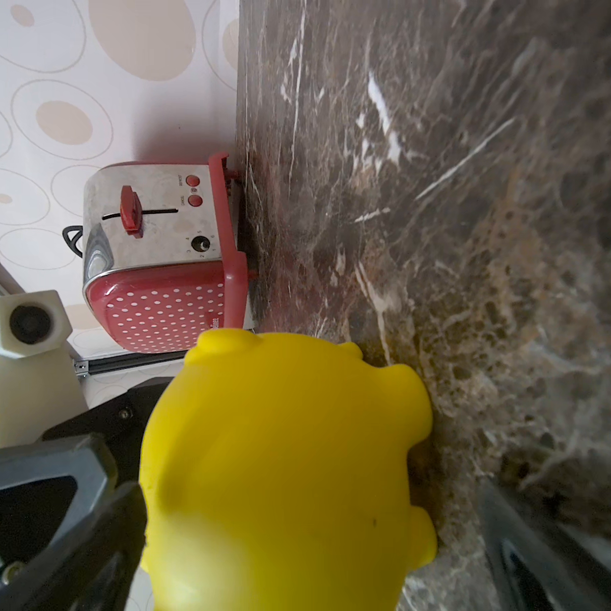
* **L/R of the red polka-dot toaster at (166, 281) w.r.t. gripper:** left
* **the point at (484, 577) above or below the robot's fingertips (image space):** below
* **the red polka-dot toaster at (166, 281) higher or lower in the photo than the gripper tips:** higher
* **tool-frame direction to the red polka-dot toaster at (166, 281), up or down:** down
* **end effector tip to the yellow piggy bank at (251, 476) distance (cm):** 2.0
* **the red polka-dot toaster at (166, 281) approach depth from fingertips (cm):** 28.1
